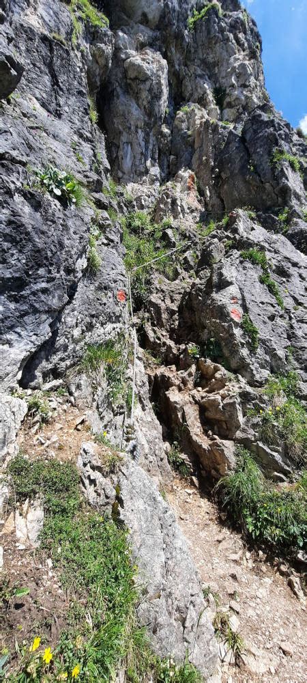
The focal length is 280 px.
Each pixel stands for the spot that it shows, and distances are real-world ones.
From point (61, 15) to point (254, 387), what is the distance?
1521 cm

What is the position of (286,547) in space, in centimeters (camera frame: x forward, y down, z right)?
(555, 407, 262)

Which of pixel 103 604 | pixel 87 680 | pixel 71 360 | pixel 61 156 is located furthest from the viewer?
pixel 61 156

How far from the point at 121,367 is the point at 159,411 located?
2.34 meters

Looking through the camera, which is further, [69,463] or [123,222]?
[123,222]

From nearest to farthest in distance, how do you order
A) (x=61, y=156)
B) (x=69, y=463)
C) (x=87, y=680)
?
(x=87, y=680), (x=69, y=463), (x=61, y=156)

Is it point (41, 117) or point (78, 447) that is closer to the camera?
point (78, 447)

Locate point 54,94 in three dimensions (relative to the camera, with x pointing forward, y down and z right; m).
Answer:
(9.32, -8.19, -3.27)

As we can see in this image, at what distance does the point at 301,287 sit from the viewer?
32.9 feet

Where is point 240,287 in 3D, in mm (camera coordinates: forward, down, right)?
(8953, -1731, 2776)

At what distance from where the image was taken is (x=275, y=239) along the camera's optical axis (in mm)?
11047

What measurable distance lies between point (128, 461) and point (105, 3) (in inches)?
941

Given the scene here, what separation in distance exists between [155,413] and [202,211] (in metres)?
11.4

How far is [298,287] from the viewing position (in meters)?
10.0

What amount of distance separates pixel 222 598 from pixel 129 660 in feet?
8.27

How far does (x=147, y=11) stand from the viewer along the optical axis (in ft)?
53.8

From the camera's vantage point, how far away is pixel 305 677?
4.01 metres

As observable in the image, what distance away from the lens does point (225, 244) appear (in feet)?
35.0

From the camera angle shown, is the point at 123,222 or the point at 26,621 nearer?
the point at 26,621

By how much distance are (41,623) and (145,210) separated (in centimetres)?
1526

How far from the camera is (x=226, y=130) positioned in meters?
15.8

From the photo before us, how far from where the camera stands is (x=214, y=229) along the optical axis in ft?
43.3

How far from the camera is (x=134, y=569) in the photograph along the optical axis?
345 cm
